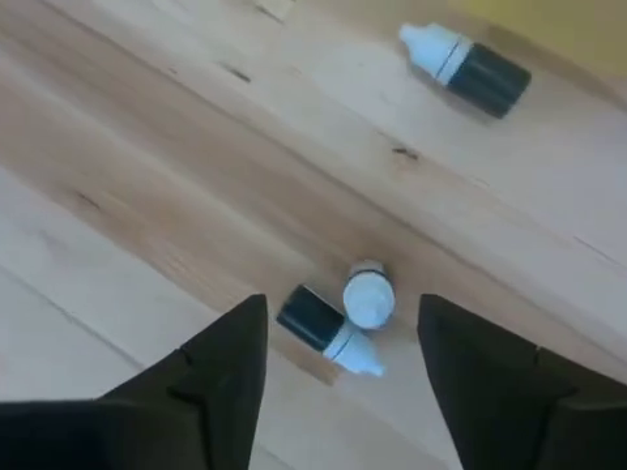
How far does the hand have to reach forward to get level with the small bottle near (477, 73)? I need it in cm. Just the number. 6.3
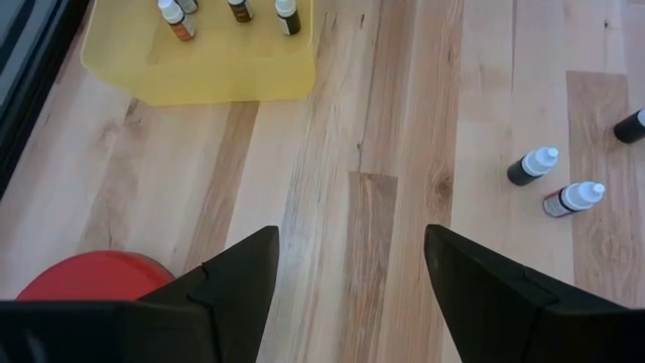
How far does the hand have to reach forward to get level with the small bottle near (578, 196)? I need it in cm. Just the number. 9.9
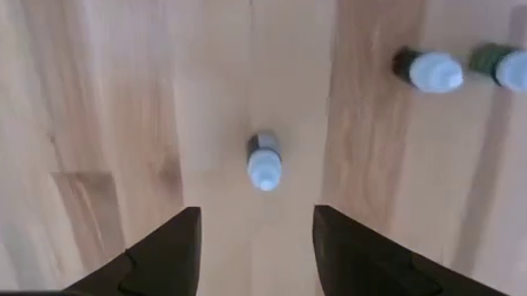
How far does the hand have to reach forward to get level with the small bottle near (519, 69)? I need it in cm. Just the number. 7.6
